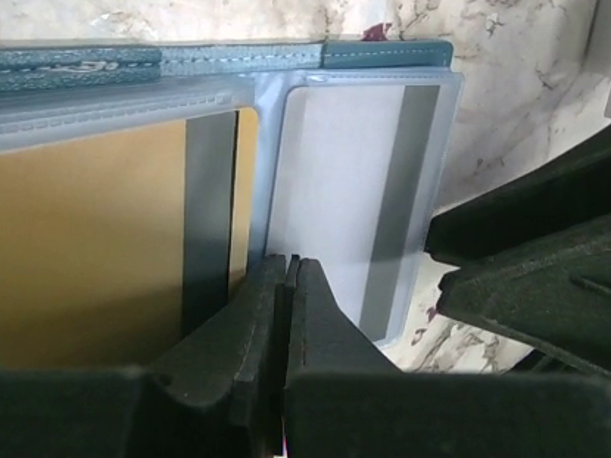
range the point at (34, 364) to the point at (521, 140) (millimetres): 213
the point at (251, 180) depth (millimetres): 119
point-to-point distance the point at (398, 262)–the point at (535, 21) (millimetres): 110
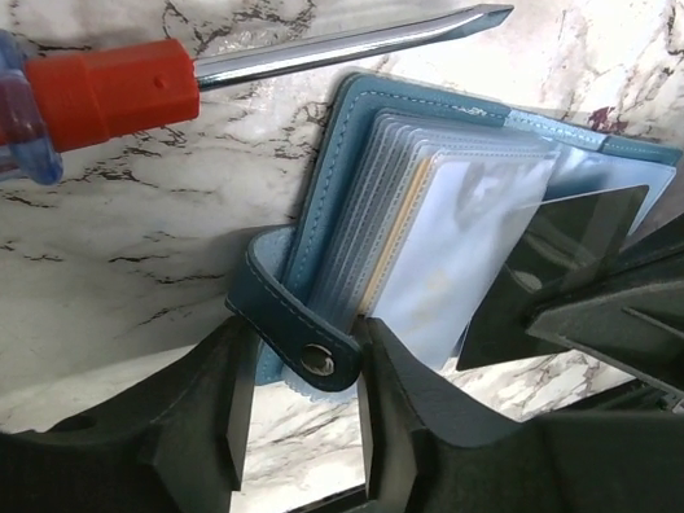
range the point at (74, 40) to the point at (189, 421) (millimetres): 69
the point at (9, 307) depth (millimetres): 111
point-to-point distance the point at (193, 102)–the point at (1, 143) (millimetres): 30
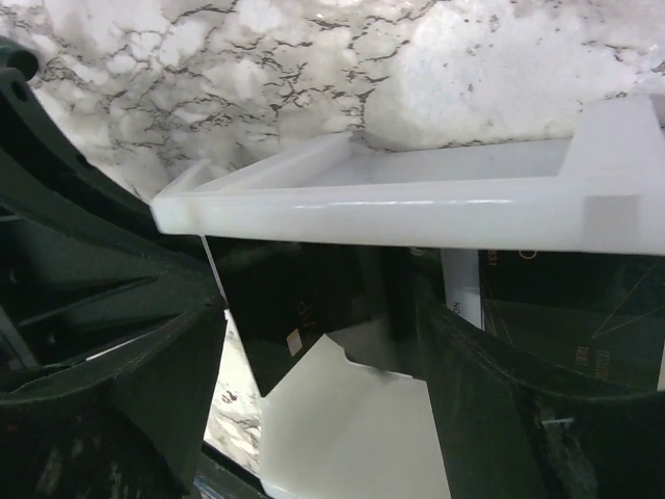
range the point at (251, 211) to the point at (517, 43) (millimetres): 93
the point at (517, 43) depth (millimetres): 118
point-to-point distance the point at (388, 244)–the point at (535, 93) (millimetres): 81
